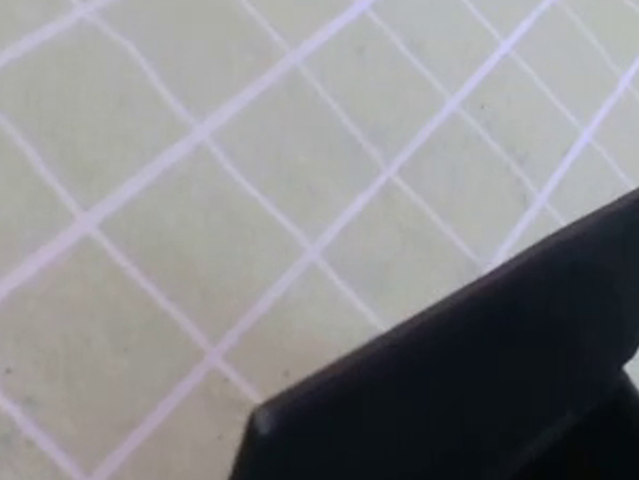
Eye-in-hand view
<question>Taking 0.47 m as the threshold, is the raised black lid at [501, 359] beyond it from the camera? Answer yes or no.</question>
<answer>no</answer>
<question>how far apart the raised black lid at [501, 359] and point [275, 470]</question>
<answer>0.066 m</answer>
<question>Determine whether point [148, 193] is positioned at a distance of less than 0.7 m from the camera. Answer yes or no.</question>
<answer>yes</answer>
<question>Can you estimate how far point [361, 220] is from point [591, 327]?</question>
<answer>0.090 m</answer>
<question>please estimate depth for point [620, 150]</question>
<answer>0.432 m</answer>
<question>0.4 m — is point [499, 440] closer than that to the camera? Answer yes or no.</question>
<answer>yes</answer>
<question>Camera-to-point [616, 329] range?</question>
<answer>0.272 m</answer>
